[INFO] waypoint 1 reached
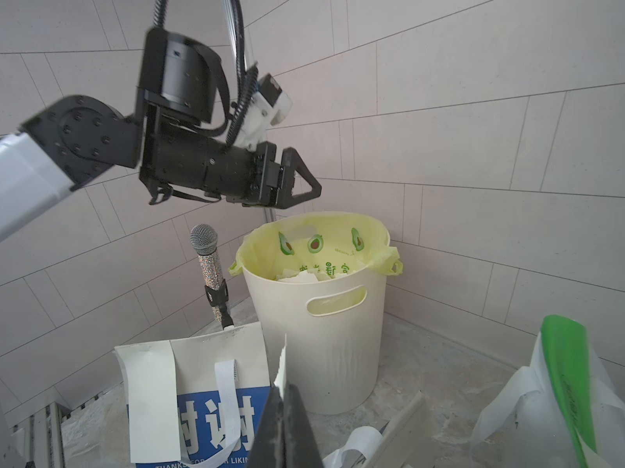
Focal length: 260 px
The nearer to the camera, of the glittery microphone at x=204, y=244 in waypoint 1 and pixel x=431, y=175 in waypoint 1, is the glittery microphone at x=204, y=244 in waypoint 1.
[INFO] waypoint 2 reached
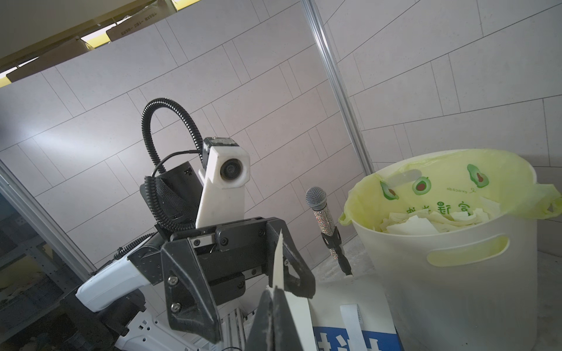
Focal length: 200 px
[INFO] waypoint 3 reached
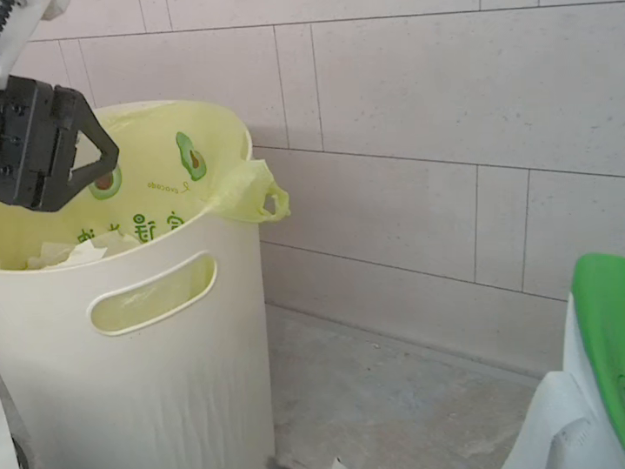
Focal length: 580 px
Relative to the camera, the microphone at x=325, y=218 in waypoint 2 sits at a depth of 48.8 cm.
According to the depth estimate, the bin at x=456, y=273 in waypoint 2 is 27.7 cm from the camera.
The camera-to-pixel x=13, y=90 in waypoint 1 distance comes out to 44.6 cm.
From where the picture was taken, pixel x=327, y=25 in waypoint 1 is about 56.7 cm away.
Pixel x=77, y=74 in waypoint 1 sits 51.0 cm from the camera.
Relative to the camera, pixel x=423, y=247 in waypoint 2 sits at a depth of 27.6 cm.
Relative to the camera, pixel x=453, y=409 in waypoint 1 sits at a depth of 49.7 cm.
